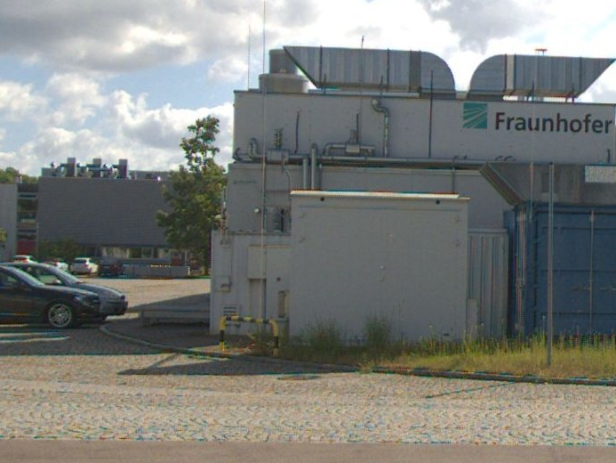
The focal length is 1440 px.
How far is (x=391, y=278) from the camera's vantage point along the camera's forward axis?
25.3 metres

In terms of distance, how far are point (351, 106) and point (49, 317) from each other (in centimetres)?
842

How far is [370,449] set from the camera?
12199mm

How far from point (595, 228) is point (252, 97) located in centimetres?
966

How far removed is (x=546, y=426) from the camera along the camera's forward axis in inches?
569

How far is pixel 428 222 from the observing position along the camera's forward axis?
82.8 feet

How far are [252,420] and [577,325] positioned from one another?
39.6 feet

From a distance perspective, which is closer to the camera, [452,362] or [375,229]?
[452,362]

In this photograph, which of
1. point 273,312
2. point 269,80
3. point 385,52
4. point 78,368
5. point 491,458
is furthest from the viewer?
point 269,80

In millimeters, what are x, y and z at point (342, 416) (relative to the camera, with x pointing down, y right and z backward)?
(1894, 373, -15631)

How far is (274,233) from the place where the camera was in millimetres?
29519

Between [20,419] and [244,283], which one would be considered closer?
[20,419]

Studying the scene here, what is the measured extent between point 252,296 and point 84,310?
6.61 meters

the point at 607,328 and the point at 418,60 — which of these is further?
the point at 418,60

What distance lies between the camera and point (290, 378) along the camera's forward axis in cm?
2172

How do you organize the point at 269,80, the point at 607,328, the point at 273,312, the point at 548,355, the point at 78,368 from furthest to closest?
the point at 269,80, the point at 273,312, the point at 607,328, the point at 78,368, the point at 548,355

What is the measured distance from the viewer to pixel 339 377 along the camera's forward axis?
21.6 m

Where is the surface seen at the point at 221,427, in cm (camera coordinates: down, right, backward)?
(181, -82, -1416)

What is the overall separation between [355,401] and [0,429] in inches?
194

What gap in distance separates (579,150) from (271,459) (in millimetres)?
21830

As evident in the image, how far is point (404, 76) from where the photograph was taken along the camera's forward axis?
32.5 meters

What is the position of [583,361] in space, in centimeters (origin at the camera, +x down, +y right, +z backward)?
(188, 413, -2135)

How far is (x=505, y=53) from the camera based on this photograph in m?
32.7
